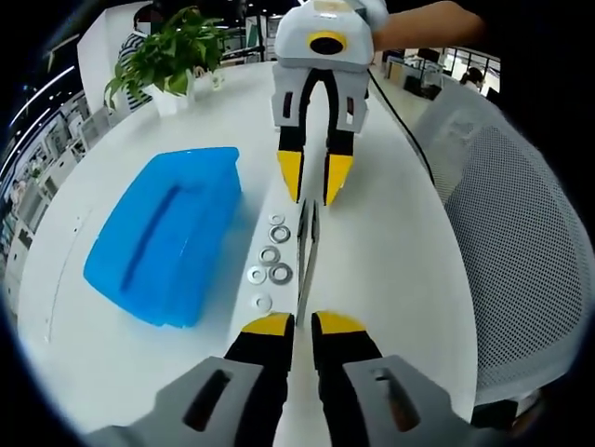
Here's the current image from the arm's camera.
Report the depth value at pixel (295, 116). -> 150 millimetres.
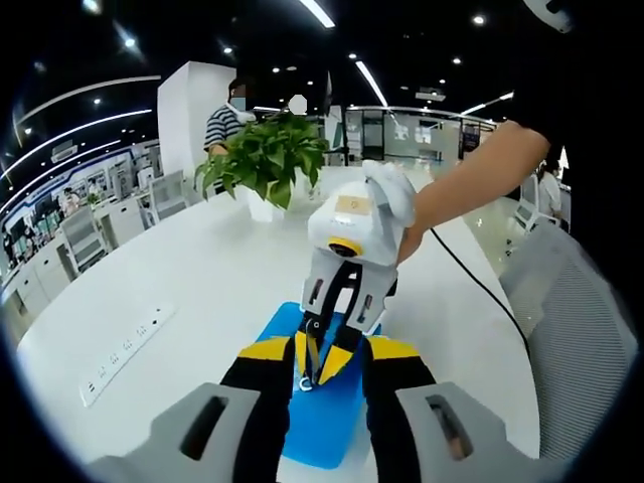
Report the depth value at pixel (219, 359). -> 224 millimetres.
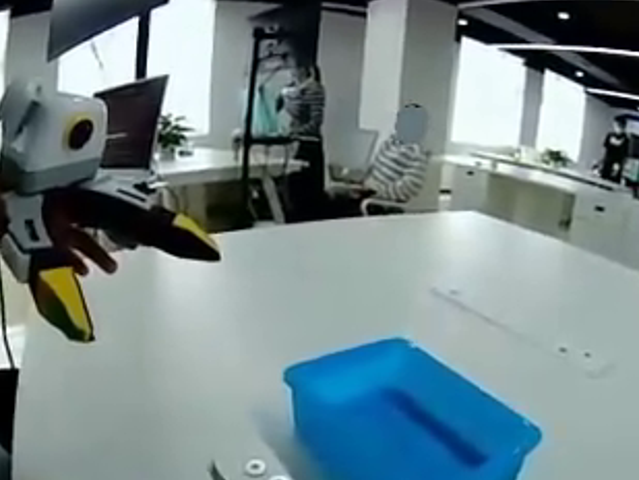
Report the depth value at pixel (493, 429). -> 284 millimetres.
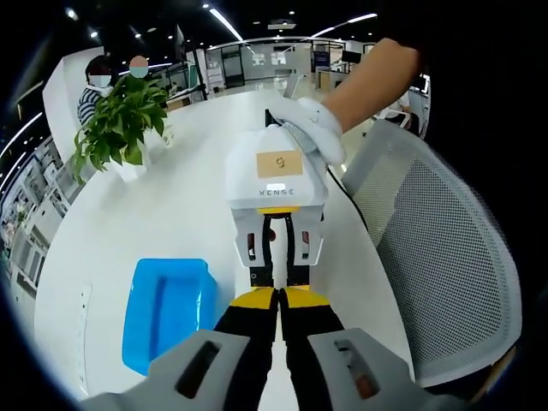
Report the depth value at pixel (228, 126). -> 695 millimetres.
